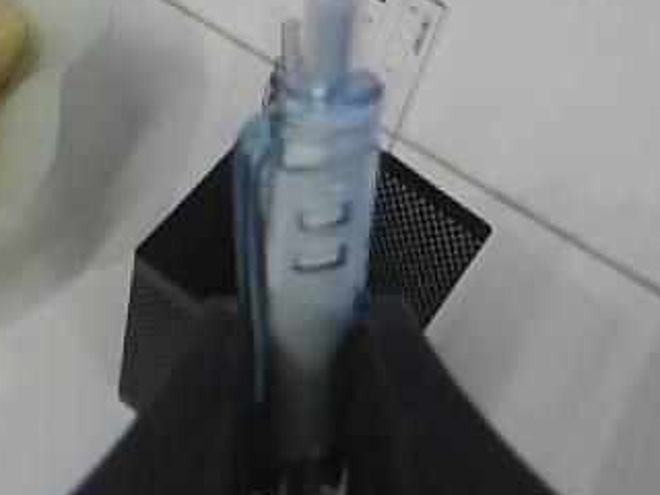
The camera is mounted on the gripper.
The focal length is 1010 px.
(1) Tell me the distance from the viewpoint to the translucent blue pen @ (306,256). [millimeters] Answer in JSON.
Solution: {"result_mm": 110}
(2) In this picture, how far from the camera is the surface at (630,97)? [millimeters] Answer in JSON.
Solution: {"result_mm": 462}
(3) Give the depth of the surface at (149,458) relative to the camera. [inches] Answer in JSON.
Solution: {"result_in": 3.4}
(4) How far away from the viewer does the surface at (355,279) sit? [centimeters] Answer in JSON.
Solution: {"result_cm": 11.4}
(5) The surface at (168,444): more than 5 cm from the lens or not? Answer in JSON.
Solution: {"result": true}
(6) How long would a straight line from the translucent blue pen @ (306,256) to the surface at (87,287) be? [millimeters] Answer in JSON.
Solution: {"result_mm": 274}
